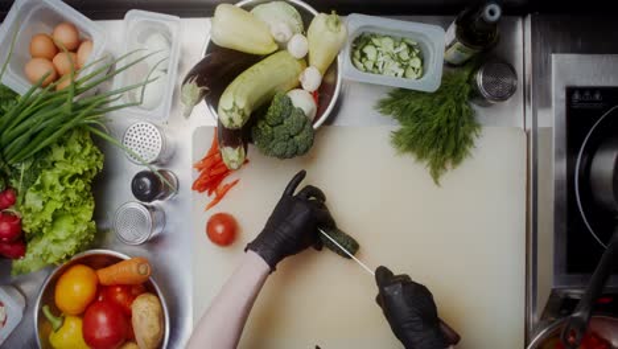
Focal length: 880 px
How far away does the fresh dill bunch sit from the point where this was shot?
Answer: 1.48 meters
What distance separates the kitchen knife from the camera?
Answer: 1.47 meters
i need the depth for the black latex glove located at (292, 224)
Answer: 1.46 meters
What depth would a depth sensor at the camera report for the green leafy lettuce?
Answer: 1.46 meters
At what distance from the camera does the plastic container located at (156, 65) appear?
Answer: 1.50 meters
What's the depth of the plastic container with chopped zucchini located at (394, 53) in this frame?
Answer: 1.50 meters
